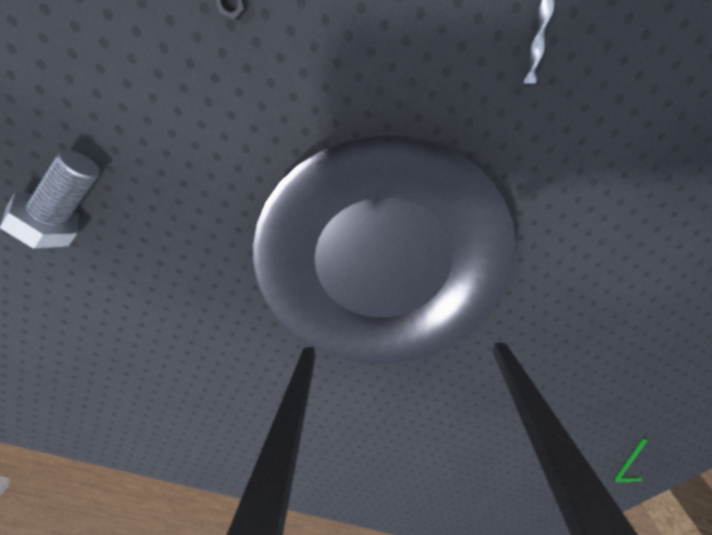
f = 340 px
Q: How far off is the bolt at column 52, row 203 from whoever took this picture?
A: 16.7 cm
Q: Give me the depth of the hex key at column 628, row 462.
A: 30.5 cm
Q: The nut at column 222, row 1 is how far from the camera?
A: 13.9 cm
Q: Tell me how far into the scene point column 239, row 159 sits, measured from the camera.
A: 17.3 cm
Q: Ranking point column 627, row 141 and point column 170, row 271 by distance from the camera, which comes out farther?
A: Point column 170, row 271
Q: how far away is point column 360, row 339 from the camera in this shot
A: 21.8 cm
